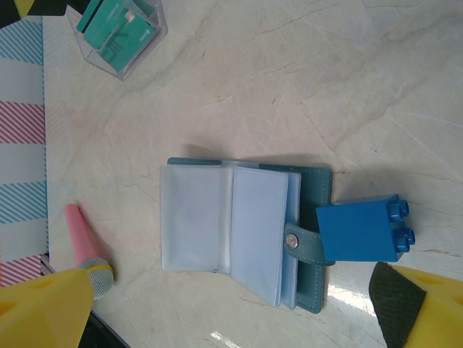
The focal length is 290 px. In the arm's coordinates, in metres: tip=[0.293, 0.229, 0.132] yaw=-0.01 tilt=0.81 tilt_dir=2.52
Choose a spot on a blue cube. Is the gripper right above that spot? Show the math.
Blue cube: at (358, 232)
Going straight down, the gripper lands at: (336, 232)
Error right in the picture ≈ 0.012 m
Error up in the picture ≈ 0.001 m
Picture right, in the arm's axes = (cos(yaw), sin(yaw)) = (cos(-0.01), sin(-0.01)) = (1.000, -0.010)
Picture up, in the arm's axes = (-sin(yaw), cos(yaw)) = (0.010, 1.000)
Move = error right × picture right + error up × picture up = 0.012 × (1.000, -0.010) + 0.001 × (0.010, 1.000) = (0.012, 0.001) m
New position = tip + move = (0.293, 0.229) + (0.012, 0.001) = (0.305, 0.230) m
Distance to move = √(0.012² + 0.001²) = 0.012 m
Lined up (within 0.02 m)? 0.012 < 0.02, so yes
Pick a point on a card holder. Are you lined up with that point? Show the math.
Card holder: at (231, 225)
Going straight down, the gripper lands at: (336, 232)
Error right in the picture ≈ -0.094 m
Error up in the picture ≈ -0.010 m (measured in the arm's xy plane; from this camera angle, the point appears above the landing spot)
Picture right, in the arm's axes = (cos(yaw), sin(yaw)) = (cos(-0.01), sin(-0.01)) = (1.000, -0.010)
Picture up, in the arm's axes = (-sin(yaw), cos(yaw)) = (0.010, 1.000)
Move = error right × picture right + error up × picture up = -0.094 × (1.000, -0.010) + (-0.010) × (0.010, 1.000) = (-0.094, -0.009) m
New position = tip + move = (0.293, 0.229) + (-0.094, -0.009) = (0.199, 0.220) m
Distance to move = √((-0.094)² + (-0.009)²) = 0.094 m
Lined up (within 0.02 m)? 0.094 ≥ 0.02, so no
